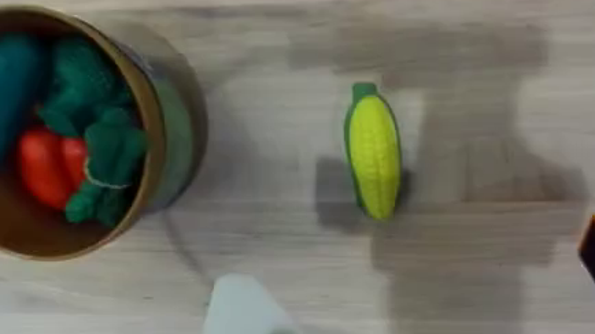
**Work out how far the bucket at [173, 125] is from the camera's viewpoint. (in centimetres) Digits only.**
31.6

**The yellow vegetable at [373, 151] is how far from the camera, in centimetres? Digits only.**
32.9

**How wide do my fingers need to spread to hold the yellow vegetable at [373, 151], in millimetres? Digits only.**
37

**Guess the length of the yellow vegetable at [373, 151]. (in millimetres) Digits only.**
93

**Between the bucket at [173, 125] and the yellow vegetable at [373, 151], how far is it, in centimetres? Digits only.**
12.9

